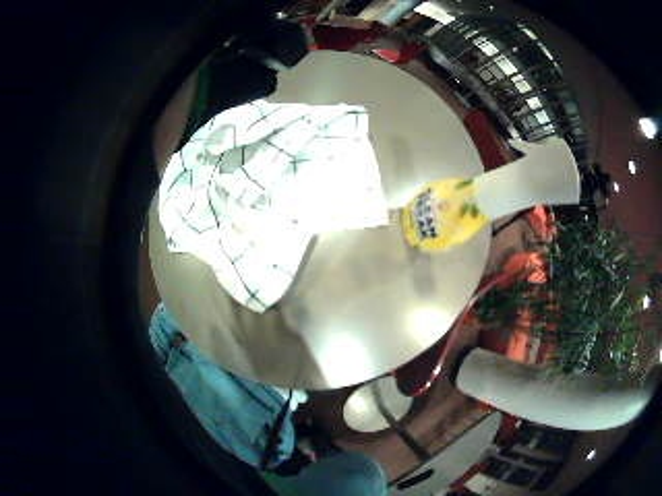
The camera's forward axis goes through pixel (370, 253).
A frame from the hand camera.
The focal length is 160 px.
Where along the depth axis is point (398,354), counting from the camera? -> 10.7in
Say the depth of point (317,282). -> 9.3in
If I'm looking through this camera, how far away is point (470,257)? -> 13.6in
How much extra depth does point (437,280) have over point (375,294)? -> 1.7in
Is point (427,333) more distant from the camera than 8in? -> yes
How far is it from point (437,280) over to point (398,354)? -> 6.7in
